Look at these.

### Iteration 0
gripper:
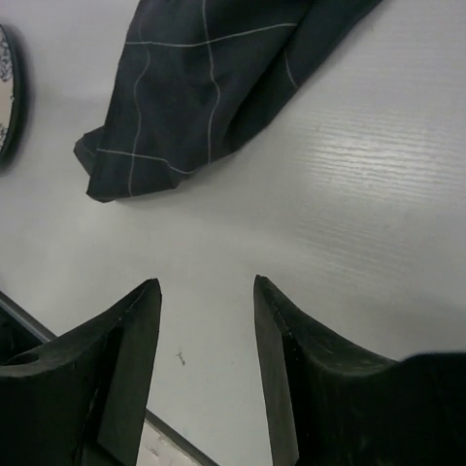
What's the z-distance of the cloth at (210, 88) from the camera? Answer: approximately 26.8 centimeters

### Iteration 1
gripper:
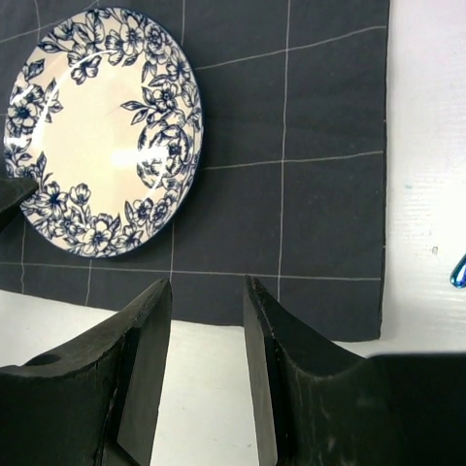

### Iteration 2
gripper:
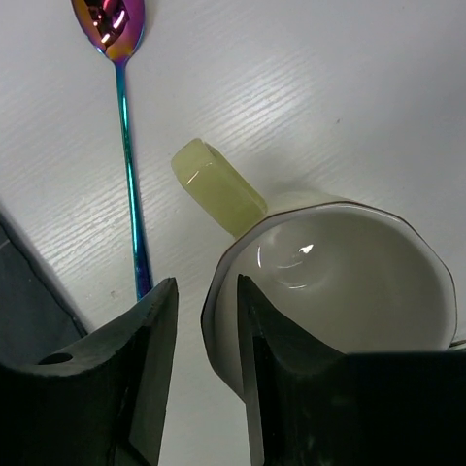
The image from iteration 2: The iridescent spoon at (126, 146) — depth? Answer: approximately 23.0 centimeters
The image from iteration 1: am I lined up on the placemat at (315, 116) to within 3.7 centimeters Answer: no
